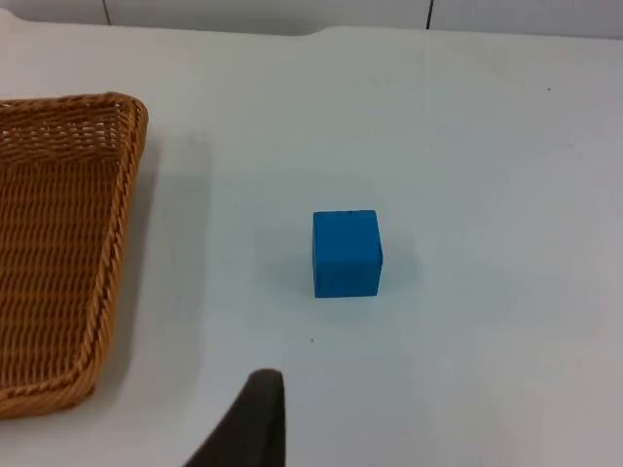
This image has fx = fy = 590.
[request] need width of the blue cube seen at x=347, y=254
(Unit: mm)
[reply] 51 millimeters
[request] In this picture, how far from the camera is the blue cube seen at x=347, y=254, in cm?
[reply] 43.3 centimeters
